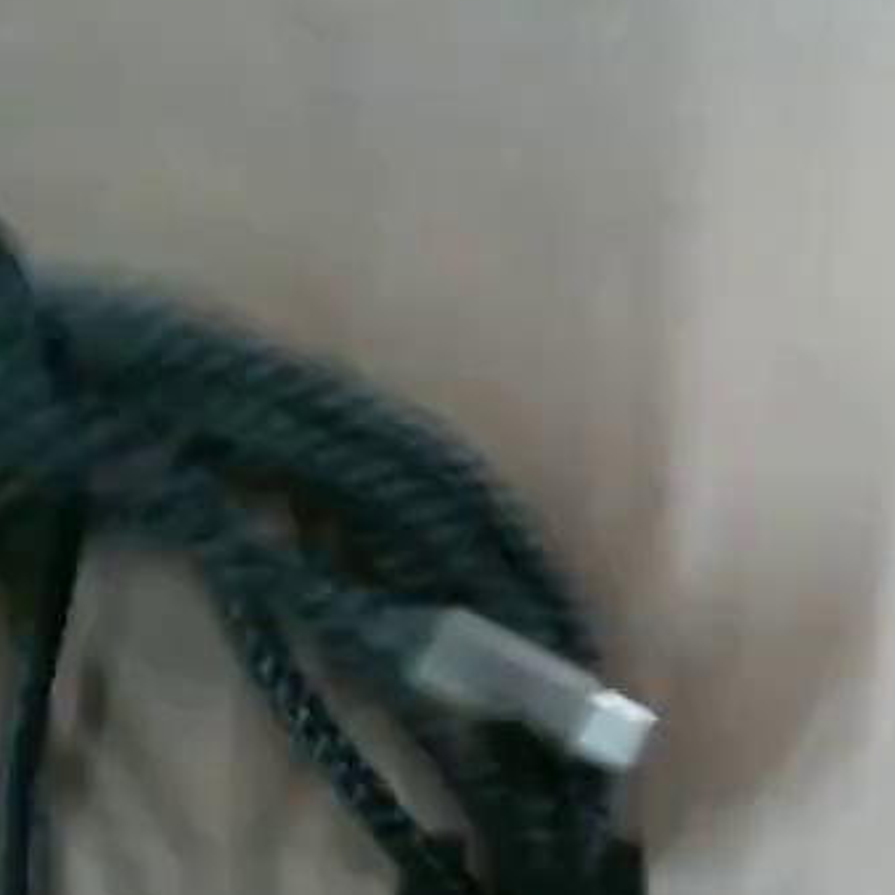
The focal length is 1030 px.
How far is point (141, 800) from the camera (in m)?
0.150
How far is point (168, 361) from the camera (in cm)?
12.1
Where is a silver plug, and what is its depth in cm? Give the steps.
Location: (533, 684)
Opposite edges: (424, 640), (642, 749)
Span in the image = √((642 - 424)² + (749 - 640)²) = 244 px
Actual span ≈ 2.8 cm
Distance from the camera = focal length × actual span / span in the image = 1030 × 2.8 / 244 = 11.8 cm
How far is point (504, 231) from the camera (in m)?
0.132
